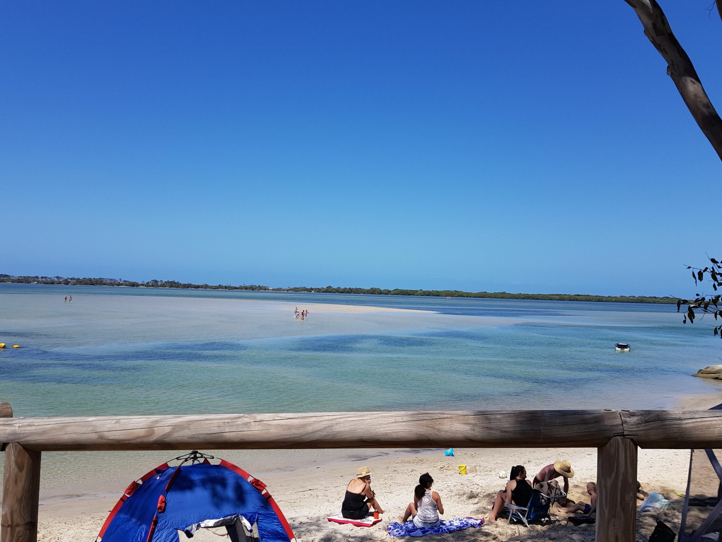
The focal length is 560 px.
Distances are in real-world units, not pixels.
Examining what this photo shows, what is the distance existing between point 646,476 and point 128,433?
8654mm

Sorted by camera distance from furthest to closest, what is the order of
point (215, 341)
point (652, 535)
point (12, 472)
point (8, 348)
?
1. point (215, 341)
2. point (8, 348)
3. point (652, 535)
4. point (12, 472)

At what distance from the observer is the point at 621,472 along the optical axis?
7.37 feet

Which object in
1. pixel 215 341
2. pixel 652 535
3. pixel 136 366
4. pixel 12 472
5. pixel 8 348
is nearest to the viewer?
pixel 12 472

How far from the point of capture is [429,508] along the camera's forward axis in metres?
6.48

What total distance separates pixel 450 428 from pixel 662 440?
33.2 inches

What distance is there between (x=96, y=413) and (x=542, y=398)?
44.1 ft

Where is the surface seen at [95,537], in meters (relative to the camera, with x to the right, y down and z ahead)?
(-3.11, 3.12, 6.60)

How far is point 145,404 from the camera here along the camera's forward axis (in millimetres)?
15648

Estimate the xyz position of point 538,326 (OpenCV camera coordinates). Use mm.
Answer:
(20165, 6244, 64543)

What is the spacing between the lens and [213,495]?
312cm

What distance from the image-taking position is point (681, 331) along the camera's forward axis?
67191mm

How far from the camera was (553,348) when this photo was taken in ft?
123

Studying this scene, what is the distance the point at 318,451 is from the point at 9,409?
10273 mm

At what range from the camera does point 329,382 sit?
20465 millimetres

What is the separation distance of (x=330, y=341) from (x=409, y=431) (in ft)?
116

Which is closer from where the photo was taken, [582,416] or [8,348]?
[582,416]

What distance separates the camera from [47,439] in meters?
2.20

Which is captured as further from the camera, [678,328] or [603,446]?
[678,328]

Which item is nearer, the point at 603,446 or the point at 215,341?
the point at 603,446

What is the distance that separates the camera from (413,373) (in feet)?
76.4

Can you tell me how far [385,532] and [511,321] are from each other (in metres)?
69.5

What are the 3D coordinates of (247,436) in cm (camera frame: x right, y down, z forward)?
(-44, 64, 220)
